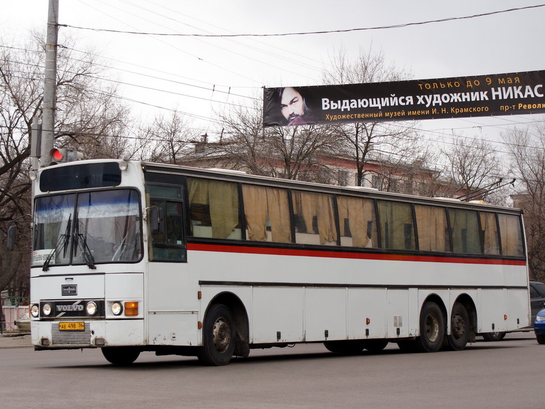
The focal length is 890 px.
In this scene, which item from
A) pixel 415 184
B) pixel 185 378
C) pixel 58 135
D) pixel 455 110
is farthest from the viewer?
pixel 415 184

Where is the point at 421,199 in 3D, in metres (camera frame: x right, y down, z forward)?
(3.45, -0.11, 20.70)

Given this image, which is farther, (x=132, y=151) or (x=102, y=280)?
(x=132, y=151)

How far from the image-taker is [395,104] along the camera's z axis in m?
24.7

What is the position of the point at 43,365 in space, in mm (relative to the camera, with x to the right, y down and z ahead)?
(-4070, 2869, 15847)

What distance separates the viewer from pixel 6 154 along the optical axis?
40.3 m

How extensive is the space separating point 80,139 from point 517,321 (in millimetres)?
23032

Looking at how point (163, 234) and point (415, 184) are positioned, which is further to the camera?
point (415, 184)

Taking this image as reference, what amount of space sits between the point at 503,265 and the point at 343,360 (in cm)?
728

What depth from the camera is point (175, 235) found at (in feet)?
47.5

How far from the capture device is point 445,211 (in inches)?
841

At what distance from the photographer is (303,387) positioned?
11623mm

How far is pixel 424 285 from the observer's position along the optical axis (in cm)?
2033

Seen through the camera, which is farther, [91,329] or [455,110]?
[455,110]

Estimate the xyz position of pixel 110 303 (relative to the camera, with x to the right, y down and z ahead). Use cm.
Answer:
(-250, 153, 1375)

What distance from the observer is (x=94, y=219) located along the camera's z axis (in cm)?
1421

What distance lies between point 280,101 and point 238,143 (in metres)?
15.3

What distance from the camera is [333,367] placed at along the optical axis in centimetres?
1538

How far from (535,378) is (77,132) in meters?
29.7

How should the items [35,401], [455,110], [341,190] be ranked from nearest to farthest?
1. [35,401]
2. [341,190]
3. [455,110]

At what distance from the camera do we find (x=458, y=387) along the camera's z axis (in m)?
11.9

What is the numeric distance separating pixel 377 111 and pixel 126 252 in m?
12.7

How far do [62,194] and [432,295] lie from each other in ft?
31.4
